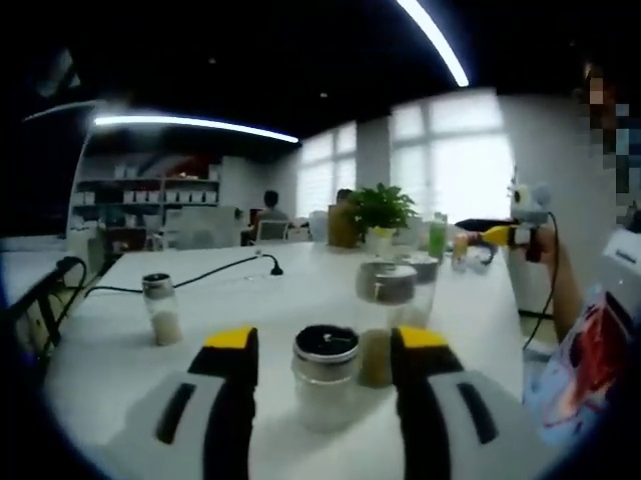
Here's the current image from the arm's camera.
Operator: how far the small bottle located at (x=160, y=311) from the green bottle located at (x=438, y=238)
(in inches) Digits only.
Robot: 34.4
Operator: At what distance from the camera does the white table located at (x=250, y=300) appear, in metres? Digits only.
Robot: 0.387
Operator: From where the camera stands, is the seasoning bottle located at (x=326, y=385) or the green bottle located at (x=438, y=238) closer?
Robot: seasoning bottle
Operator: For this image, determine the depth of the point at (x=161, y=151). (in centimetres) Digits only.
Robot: 351.7
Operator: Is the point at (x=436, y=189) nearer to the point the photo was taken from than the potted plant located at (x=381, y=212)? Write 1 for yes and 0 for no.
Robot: 0
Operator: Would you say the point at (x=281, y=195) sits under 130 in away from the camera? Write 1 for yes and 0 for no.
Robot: 0
